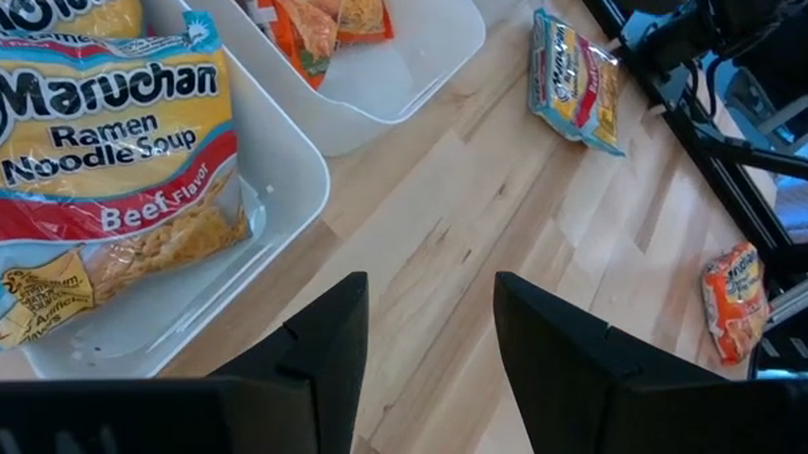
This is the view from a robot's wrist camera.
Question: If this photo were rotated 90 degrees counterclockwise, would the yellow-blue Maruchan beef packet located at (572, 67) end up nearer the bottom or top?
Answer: Top

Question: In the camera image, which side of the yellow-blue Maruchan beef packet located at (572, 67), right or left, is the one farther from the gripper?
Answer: Right

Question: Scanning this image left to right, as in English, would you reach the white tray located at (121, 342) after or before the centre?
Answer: Before

